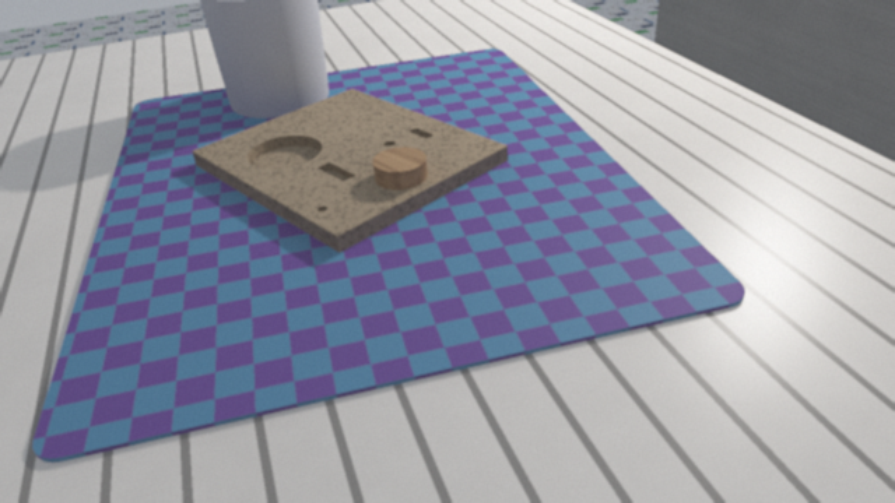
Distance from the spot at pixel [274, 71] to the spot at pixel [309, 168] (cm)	11.7 centimetres
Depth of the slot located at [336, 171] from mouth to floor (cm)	0.5 centimetres
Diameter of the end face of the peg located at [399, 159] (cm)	3.2 centimetres
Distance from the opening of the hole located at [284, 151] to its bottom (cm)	0.8 centimetres
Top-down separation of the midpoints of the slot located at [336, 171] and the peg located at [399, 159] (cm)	4.2 centimetres
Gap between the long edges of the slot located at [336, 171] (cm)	1.0 centimetres
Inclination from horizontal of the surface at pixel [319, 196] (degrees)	0°
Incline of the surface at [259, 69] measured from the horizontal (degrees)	88°
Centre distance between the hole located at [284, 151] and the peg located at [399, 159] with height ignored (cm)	9.0 centimetres
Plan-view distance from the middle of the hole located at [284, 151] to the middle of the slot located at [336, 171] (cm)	5.0 centimetres
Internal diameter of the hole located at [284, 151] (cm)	4.9 centimetres
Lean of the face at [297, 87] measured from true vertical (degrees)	3°
